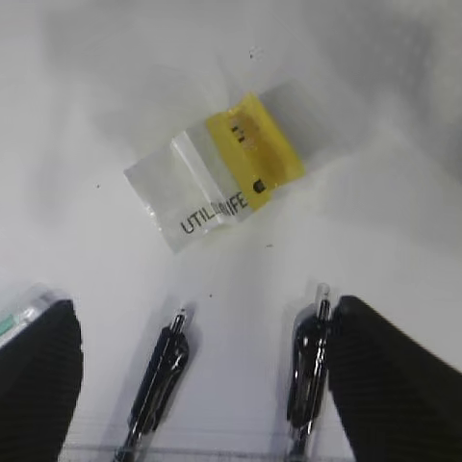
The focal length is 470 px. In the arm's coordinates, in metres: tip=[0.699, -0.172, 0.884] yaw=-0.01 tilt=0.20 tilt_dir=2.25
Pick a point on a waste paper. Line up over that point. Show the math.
Waste paper: at (216, 172)
Spot straight below the gripper: (220, 229)
Offset right in the picture ≈ -0.001 m
Offset up in the picture ≈ 0.025 m
Picture right, in the arm's axes = (cos(yaw), sin(yaw)) = (cos(-0.01), sin(-0.01)) = (1.000, -0.010)
Picture up, in the arm's axes = (-sin(yaw), cos(yaw)) = (0.010, 1.000)
Move = offset right × picture right + offset up × picture up = -0.001 × (1.000, -0.010) + 0.025 × (0.010, 1.000) = (-0.001, 0.025) m
New position = tip + move = (0.699, -0.172) + (-0.001, 0.025) = (0.698, -0.147) m
Distance to move = √((-0.001)² + 0.025²) = 0.025 m
Lined up to begin with (within 0.02 m)? 0.025 ≥ 0.02, so no
